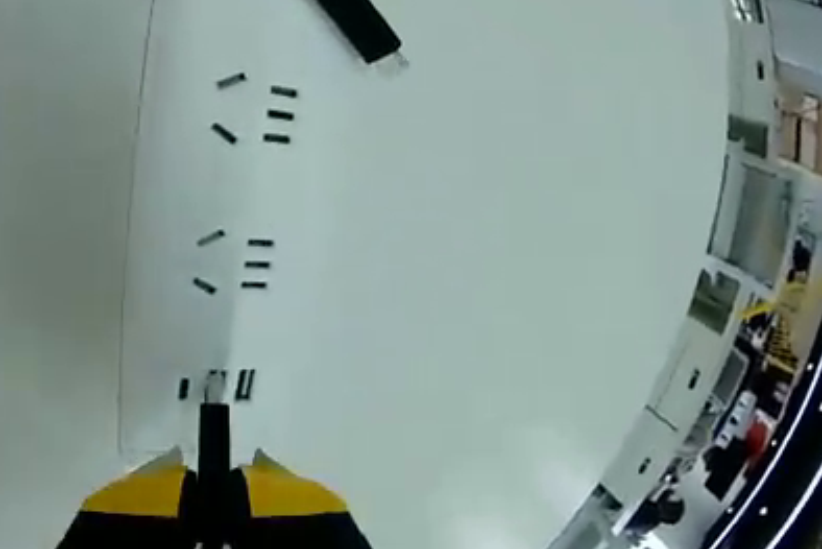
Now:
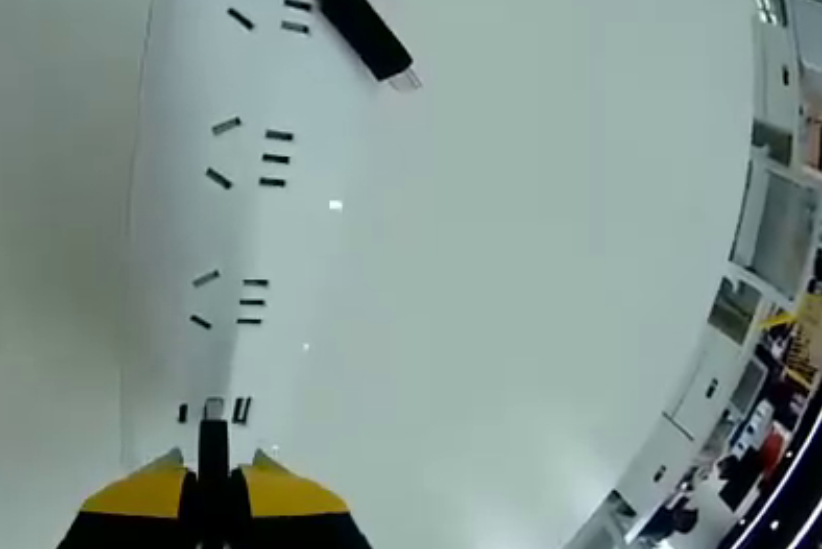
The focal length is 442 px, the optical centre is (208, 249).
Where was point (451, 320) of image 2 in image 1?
[448, 289]
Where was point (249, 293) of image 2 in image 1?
[254, 254]
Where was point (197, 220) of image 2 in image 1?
[201, 177]
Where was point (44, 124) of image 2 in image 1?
[50, 76]
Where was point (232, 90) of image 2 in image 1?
[237, 49]
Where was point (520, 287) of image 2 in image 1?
[512, 257]
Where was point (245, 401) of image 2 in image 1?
[248, 374]
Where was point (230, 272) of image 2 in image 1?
[235, 232]
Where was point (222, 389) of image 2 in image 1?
[225, 360]
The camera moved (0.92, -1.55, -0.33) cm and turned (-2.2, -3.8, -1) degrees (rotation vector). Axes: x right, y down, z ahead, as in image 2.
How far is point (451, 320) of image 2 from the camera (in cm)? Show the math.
Same point in image 1: (448, 289)
Lens distortion: too large to triangulate
Depth by eye ~ 14.6 cm
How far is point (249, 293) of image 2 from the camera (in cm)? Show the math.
Same point in image 1: (254, 254)
Lens distortion: small
Corrected for the turn = (254, 254) rotated by (2.2, 3.8, 1) degrees = (284, 238)
Disparity in y = 238 - 293 = -55 px
Pixels from centre = 238 - 249 = -11 px
Depth = (focal length * move down - pixels from centre * move ahead) / disparity = (442 * (-1.55) - (-11) * (-0.33)) / (-55) = (-685.1 - 3.63) / (-55) = -688.73 / (-55) = 12.5 cm
